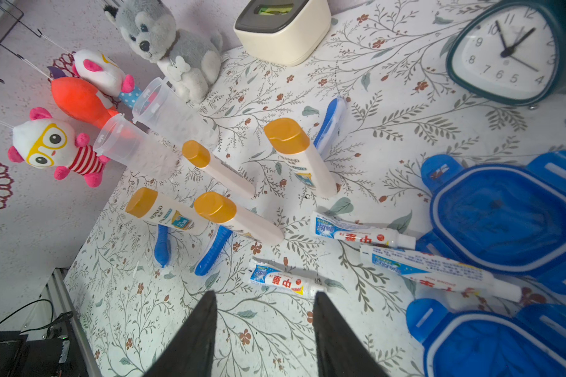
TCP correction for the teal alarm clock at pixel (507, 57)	8.3 inches to the right / 3.9 inches up
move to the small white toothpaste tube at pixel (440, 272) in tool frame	5.6 inches to the right / 1.9 inches down / 2.4 inches forward
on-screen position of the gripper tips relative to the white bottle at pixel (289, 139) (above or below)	below
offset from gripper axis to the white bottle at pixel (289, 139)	0.7 inches to the right / 1.6 inches up
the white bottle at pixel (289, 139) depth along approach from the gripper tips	4.3 inches
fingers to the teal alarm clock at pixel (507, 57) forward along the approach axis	5.9 inches
